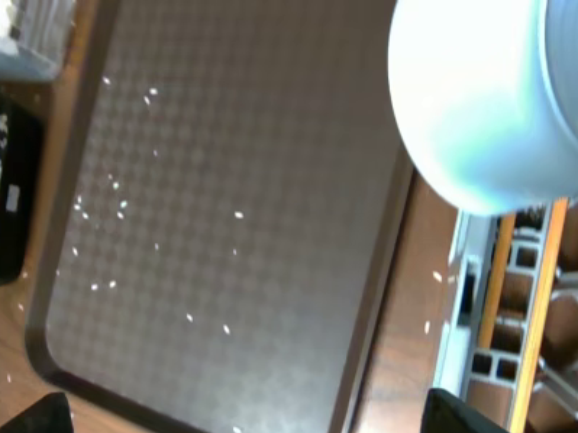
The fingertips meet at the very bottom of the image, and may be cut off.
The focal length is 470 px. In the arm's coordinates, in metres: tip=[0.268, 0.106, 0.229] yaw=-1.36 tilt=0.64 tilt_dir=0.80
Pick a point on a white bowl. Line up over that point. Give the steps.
White bowl: pixel (535, 80)
Spot straight below the gripper: (391, 341)
Gap right in the picture ≈ 0.066 m
Gap up in the picture ≈ 0.098 m
Picture right, in the arm's axes = (cos(yaw), sin(yaw)) = (cos(-1.36), sin(-1.36)) = (0.209, -0.978)
Picture up, in the arm's axes = (-sin(yaw), cos(yaw)) = (0.978, 0.209)
Move = gap right × picture right + gap up × picture up = 0.066 × (0.209, -0.978) + 0.098 × (0.978, 0.209) = (0.110, -0.044) m
Goal = tip + move = (0.268, 0.106) + (0.110, -0.044) = (0.378, 0.062) m
Length of the move = √(0.110² + (-0.044)²) = 0.118 m
Already lined up (within 0.02 m)? 0.118 ≥ 0.02, so no
